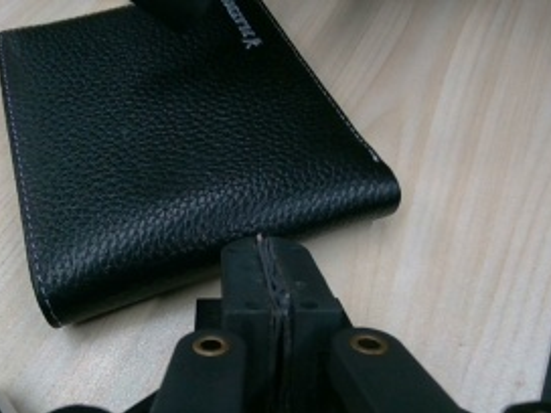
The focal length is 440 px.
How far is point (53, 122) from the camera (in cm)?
13.0
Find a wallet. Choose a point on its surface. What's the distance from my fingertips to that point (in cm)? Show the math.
Where the fingertips would meet: pixel (266, 268), depth: about 11.2 cm
Wallet: pixel (189, 146), depth: about 12.4 cm
Ahead = object depth - fingertip depth = 12.4 - 11.2 = 1.2 cm
Right of the fingertips: about -2.1 cm
Down from the fingertips: about -3.4 cm
Straight-line distance = sqrt(ahead^2 + right^2 + down^2) = sqrt(1.2^2 + (-2.1)^2 + (-3.4)^2) = 4.2 cm
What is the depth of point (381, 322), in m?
0.117
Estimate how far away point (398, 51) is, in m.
0.167
